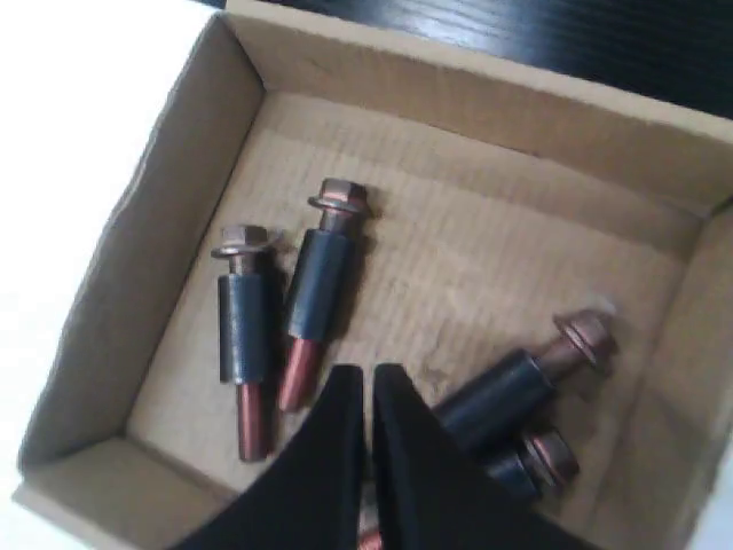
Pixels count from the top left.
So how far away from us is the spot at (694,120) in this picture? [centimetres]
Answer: About 14.2 centimetres
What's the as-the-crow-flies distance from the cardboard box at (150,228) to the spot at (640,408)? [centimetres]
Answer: About 15.7 centimetres
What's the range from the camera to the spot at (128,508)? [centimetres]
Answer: About 16.7 centimetres
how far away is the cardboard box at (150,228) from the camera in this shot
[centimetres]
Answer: About 18.2 centimetres
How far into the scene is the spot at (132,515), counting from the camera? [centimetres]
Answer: About 16.5 centimetres
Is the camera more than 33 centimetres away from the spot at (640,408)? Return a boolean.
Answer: False
